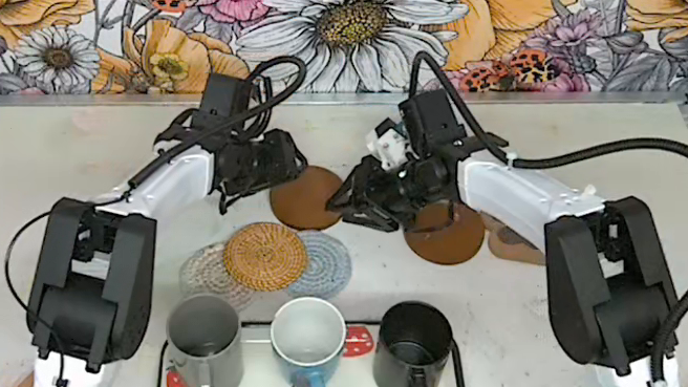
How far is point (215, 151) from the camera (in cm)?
86.2
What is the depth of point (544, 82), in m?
1.283
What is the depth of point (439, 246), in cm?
107.4
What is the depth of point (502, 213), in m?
0.800
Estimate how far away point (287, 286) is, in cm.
101.3
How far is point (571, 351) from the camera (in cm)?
70.1
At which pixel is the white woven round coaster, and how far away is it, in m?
(201, 273), 1.032 m
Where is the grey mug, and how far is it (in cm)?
(206, 358), 84.9 cm
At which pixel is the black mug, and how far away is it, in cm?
(413, 345), 95.0 cm
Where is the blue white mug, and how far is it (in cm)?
(307, 334), 91.3 cm
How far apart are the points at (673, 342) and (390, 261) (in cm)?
43.2
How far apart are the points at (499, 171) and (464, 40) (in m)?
0.454
